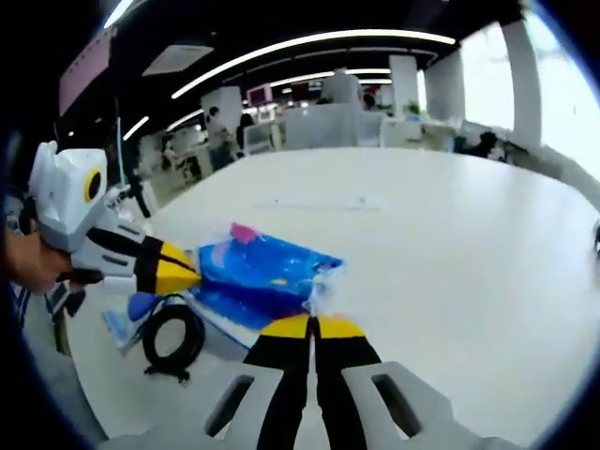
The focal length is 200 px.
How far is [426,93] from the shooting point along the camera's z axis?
3941 millimetres

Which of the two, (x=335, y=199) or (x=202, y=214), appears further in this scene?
(x=202, y=214)

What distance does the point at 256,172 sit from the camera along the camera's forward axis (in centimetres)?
72.6

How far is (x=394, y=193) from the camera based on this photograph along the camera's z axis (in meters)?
0.42

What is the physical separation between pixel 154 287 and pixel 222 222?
0.31 metres

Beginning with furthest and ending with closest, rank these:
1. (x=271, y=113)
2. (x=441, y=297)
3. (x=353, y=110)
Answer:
(x=271, y=113), (x=353, y=110), (x=441, y=297)

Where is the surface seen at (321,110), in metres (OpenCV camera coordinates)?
(0.073, -0.721, 1.065)

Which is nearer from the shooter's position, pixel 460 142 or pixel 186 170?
pixel 460 142

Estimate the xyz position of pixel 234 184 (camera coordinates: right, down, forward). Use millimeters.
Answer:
(-258, -151, 646)

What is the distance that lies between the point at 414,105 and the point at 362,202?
323.7 centimetres

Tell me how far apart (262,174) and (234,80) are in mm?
5593

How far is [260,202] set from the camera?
472mm

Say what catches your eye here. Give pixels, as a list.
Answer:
- coiled black cable (172, 337)

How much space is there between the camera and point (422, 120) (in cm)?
239.4

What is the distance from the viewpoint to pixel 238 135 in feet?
8.91

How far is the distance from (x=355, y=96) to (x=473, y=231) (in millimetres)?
2442

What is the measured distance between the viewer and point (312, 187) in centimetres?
50.3

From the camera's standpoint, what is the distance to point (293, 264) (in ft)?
0.55
